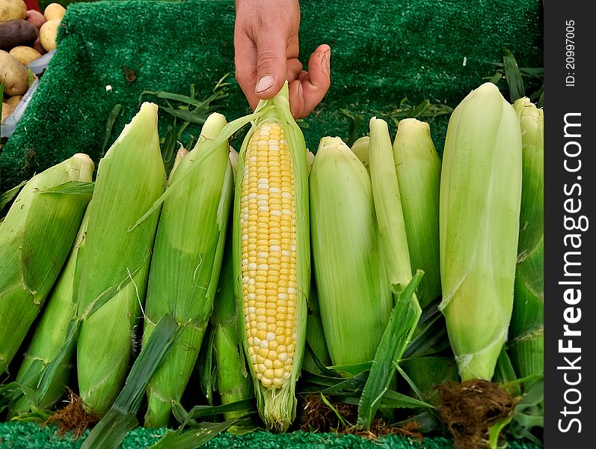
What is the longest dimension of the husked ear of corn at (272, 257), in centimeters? Roughly 24.3 centimeters
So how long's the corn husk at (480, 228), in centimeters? Roughly 20.4 centimeters
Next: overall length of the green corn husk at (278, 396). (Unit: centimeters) Roughly 25.7 centimeters
